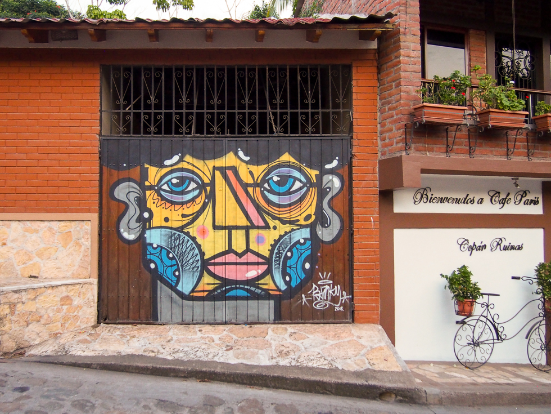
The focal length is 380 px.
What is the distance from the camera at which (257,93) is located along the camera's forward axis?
5188 mm

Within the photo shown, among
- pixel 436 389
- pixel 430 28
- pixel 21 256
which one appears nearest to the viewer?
pixel 436 389

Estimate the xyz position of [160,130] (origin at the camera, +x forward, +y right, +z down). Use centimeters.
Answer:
(541, -165, -109)

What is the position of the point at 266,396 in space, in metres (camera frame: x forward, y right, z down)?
(3.87, -0.09, 1.94)

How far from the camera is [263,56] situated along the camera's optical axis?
533 cm

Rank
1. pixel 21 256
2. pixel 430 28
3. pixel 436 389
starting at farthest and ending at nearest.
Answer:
pixel 430 28
pixel 21 256
pixel 436 389

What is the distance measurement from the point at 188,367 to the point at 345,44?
4.58 meters

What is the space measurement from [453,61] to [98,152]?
5.67 meters

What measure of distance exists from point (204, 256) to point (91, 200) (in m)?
1.69

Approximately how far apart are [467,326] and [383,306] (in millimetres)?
1382

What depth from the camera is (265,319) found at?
521 cm

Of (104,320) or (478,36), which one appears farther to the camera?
(478,36)

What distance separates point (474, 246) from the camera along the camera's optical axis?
224 inches

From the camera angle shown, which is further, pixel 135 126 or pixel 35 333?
pixel 135 126

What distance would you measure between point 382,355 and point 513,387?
1.59m

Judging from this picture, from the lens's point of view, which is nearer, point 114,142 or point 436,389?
point 436,389

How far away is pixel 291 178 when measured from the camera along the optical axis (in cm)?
529

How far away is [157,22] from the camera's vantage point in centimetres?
473

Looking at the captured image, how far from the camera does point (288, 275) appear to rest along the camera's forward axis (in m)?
5.24

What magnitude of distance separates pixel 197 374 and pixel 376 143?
12.2 ft

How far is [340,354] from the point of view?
4480 mm

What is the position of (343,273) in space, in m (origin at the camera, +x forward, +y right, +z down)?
(5.28, 0.95, 0.93)

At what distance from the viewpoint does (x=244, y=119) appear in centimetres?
543
